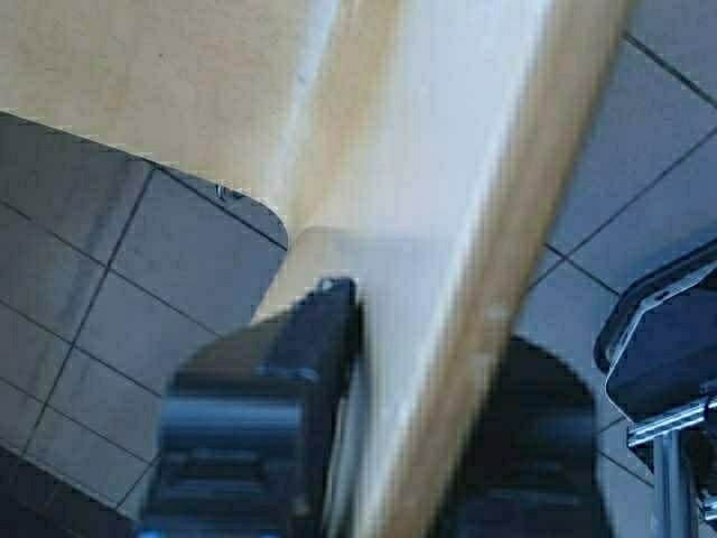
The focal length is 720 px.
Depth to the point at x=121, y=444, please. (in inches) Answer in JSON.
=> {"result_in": 62.0}
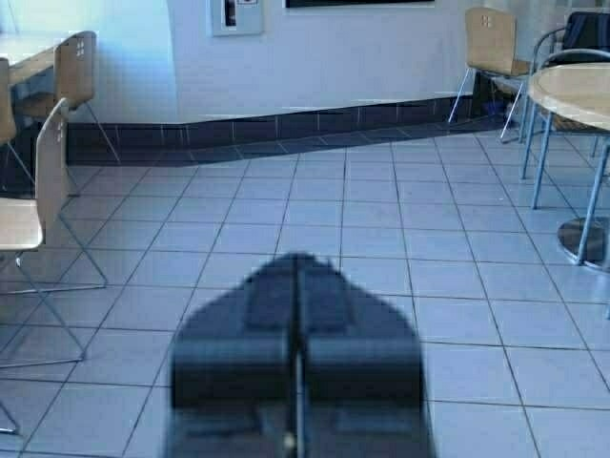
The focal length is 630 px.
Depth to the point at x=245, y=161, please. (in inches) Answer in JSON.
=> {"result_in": 133.2}
